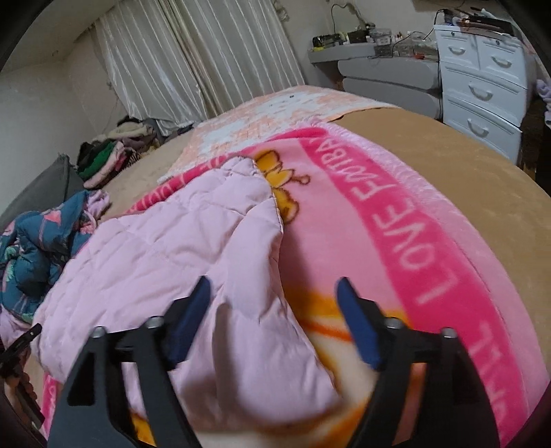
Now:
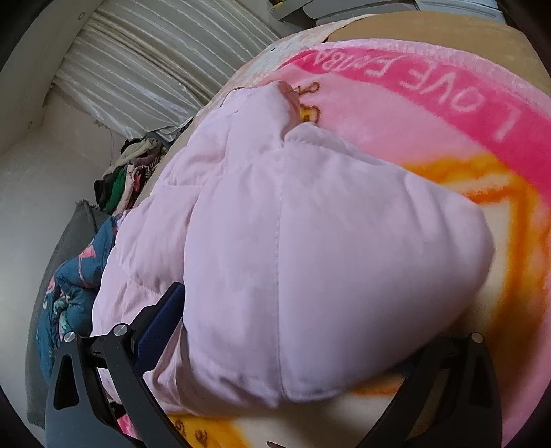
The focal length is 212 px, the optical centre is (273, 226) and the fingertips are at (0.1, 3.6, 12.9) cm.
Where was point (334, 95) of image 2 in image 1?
[317, 200]
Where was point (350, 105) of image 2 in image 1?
[325, 219]
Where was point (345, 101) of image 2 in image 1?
[323, 212]
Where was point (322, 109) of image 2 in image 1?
[302, 210]
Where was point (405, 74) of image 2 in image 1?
[383, 208]
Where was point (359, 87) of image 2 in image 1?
[340, 202]
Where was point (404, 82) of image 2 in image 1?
[377, 216]
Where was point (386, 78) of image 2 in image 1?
[366, 204]
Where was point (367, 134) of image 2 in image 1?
[325, 257]
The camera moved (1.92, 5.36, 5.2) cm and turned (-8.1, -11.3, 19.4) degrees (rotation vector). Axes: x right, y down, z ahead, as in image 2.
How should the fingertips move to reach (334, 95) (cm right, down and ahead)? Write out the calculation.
Same point in image 1: (317, 200)
Lens distortion: too large to triangulate
Estimated depth ≈ 20.8 cm
Right of the camera ≈ 7.2 cm
Down from the camera ≈ -15.5 cm
From the fingertips = (right, down, depth) - fingertips = (7.2, -15.5, 20.8) - (0.1, 3.6, 12.9) = (7.1, -19.1, 7.9) cm
Would the fingertips close on that exact spot? no
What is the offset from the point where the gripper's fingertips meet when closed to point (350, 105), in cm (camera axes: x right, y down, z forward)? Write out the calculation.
Same point in image 1: (325, 219)
Lens distortion: too large to triangulate
Estimated depth ≈ 18.3 cm
Right of the camera ≈ 7.9 cm
Down from the camera ≈ -12.5 cm
From the fingertips = (right, down, depth) - fingertips = (7.9, -12.5, 18.3) - (0.1, 3.6, 12.9) = (7.8, -16.1, 5.4) cm
Would the fingertips close on that exact spot? no
